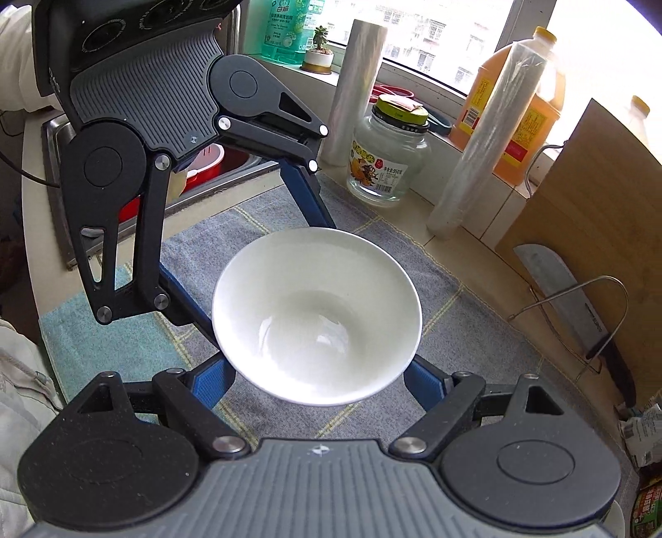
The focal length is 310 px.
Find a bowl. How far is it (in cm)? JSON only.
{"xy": [318, 314], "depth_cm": 18.3}
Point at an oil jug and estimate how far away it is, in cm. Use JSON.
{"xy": [516, 123], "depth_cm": 27.1}
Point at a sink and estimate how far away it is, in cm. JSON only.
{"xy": [225, 178], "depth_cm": 39.9}
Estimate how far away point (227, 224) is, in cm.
34.6
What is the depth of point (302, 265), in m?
0.180
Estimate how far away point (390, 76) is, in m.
0.503
